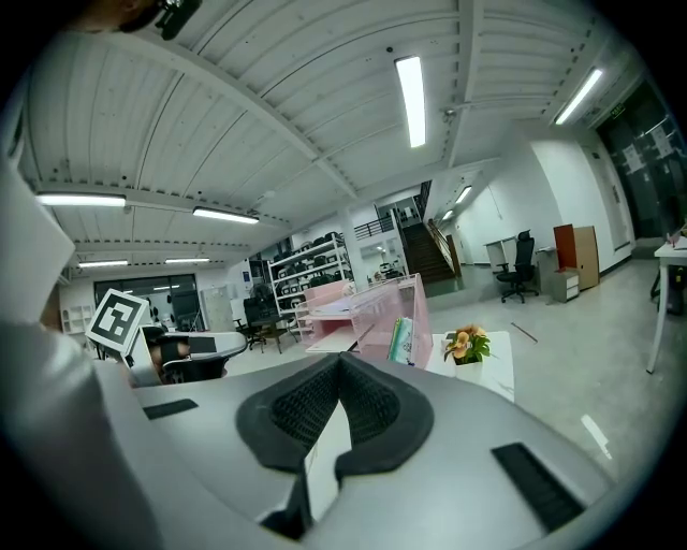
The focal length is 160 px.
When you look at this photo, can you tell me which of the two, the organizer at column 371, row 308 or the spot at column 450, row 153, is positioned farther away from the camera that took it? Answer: the spot at column 450, row 153
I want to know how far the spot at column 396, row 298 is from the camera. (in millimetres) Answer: about 528 mm
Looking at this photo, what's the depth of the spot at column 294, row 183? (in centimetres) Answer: about 257.6 cm
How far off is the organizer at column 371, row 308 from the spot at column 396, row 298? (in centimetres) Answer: about 14.7 cm
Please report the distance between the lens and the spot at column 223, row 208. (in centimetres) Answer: about 250.4 cm
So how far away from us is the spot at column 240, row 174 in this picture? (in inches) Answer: about 76.9 in
